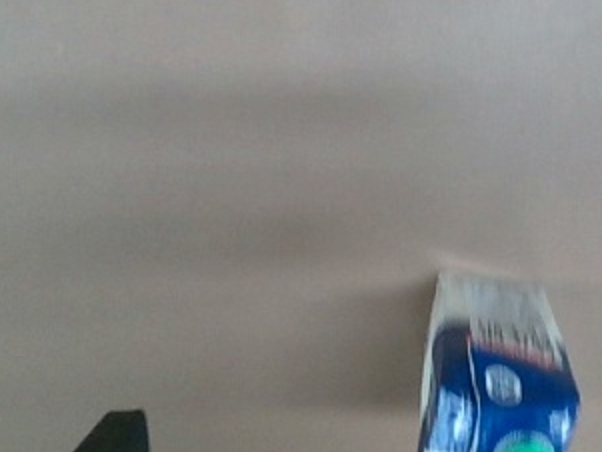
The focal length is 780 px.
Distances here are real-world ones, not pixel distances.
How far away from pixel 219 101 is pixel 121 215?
0.107 metres

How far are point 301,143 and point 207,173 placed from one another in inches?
2.71

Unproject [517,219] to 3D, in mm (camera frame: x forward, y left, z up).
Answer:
(524, -149, 4)

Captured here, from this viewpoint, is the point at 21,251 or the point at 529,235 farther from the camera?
the point at 21,251

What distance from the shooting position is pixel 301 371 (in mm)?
574

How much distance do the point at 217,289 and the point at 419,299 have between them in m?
0.142

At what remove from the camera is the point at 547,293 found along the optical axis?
53.4 centimetres

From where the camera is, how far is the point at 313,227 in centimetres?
54.8

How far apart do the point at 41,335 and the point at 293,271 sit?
0.187 metres

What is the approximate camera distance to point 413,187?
1.741 feet

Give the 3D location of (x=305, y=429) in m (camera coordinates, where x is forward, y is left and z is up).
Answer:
(0.584, -0.005, -0.145)

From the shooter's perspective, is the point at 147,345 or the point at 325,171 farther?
the point at 147,345

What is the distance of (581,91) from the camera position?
0.496m

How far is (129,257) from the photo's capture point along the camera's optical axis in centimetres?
57.4

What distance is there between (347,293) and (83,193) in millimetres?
196

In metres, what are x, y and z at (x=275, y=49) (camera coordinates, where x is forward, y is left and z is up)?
(0.524, 0.017, 0.120)

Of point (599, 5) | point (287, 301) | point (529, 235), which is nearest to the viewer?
point (599, 5)

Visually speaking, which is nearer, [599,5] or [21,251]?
[599,5]

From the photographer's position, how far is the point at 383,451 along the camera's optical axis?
22.79 inches

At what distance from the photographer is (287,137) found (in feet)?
1.761

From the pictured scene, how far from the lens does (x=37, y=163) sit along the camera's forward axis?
56.9 centimetres

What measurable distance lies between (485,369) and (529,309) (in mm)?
127

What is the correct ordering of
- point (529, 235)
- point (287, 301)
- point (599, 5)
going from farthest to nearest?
point (287, 301) → point (529, 235) → point (599, 5)
